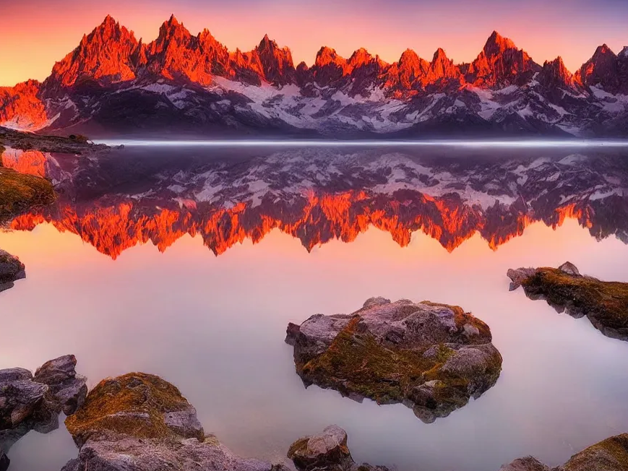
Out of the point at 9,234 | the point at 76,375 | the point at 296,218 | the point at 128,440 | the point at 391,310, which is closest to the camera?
the point at 128,440

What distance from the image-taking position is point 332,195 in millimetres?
53002

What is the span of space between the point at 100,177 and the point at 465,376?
2684 inches

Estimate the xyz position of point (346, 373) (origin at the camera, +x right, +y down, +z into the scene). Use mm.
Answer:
(917, 3897, 13975)

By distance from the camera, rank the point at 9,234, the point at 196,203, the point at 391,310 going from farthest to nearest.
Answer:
the point at 196,203 > the point at 9,234 > the point at 391,310

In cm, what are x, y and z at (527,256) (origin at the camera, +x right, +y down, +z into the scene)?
(1201, 115, 2781)

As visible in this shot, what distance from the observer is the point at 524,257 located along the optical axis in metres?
27.4

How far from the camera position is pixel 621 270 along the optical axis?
2502 centimetres

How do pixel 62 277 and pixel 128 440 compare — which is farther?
pixel 62 277

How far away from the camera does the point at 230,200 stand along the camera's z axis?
161 feet

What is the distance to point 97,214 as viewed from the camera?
39790 millimetres

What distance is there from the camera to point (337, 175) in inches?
3049

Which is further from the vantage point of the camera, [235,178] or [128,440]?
[235,178]

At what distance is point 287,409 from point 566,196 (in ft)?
161

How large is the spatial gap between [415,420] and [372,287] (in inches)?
391

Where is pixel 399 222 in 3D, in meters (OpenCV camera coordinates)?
(6.45, -0.95, 37.09)

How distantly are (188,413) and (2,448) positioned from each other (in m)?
3.92

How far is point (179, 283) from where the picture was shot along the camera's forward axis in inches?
881

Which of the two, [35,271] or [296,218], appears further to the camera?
[296,218]

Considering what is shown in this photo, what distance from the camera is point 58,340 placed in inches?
642

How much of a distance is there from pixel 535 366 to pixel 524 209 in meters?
32.2

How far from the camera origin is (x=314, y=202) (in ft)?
156

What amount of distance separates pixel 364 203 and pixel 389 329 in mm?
32438
